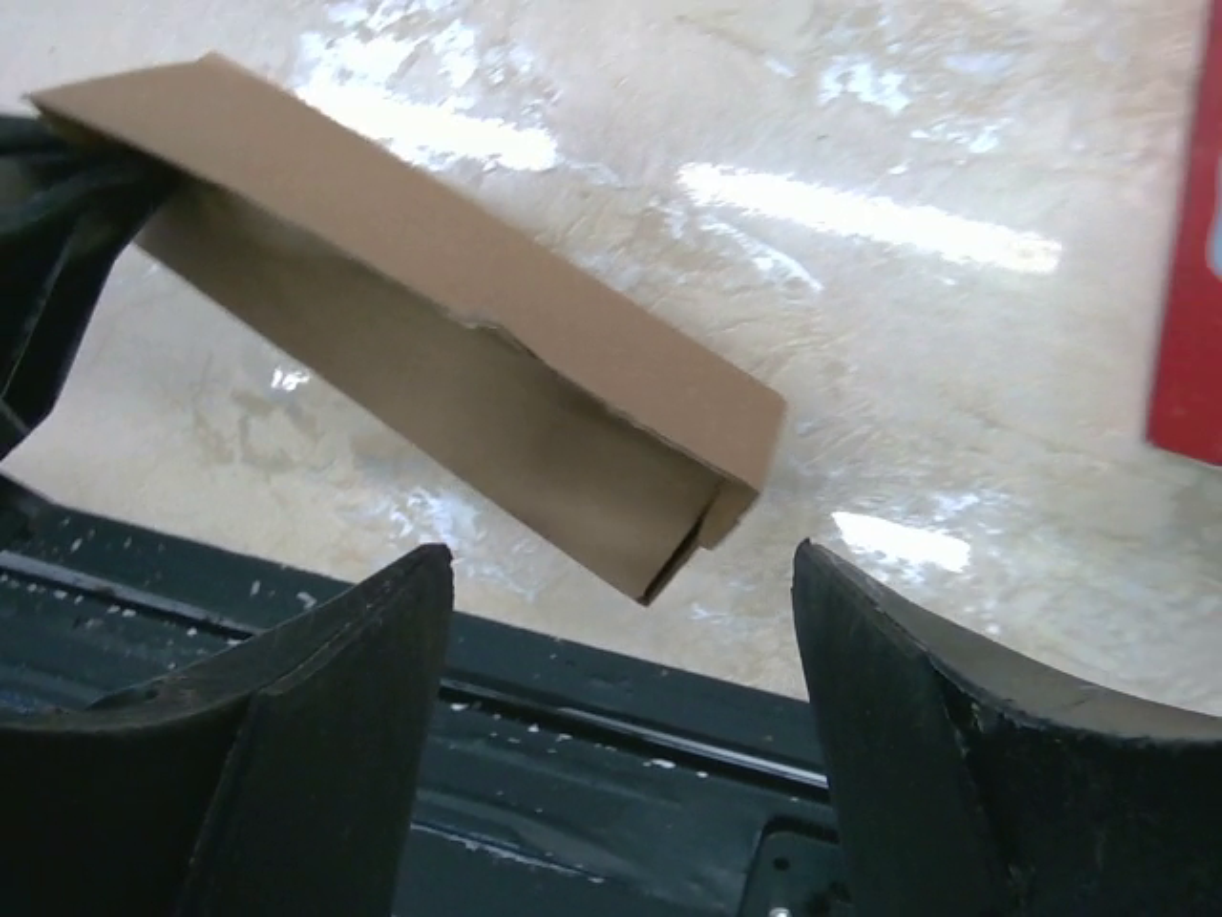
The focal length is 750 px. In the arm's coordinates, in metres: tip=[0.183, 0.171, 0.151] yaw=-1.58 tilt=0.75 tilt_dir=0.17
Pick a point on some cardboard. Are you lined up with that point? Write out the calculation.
Cardboard: pixel (646, 486)
Where the gripper would land if it went straight down: (655, 505)
Offset right in the image ≈ -0.002 m
Offset up in the image ≈ 0.005 m
Image right, in the arm's axes = (cos(yaw), sin(yaw)) = (cos(-1.58), sin(-1.58)) = (-0.009, -1.000)
Image up, in the arm's axes = (-sin(yaw), cos(yaw)) = (1.000, -0.009)
Move = offset right × image right + offset up × image up = -0.002 × (-0.009, -1.000) + 0.005 × (1.000, -0.009) = (0.005, 0.002) m
Target = tip + move = (0.183, 0.171) + (0.005, 0.002) = (0.188, 0.173) m
Distance to move = √(0.005² + 0.002²) = 0.005 m
Lined up (within 0.02 m)? 0.005 < 0.02, so yes
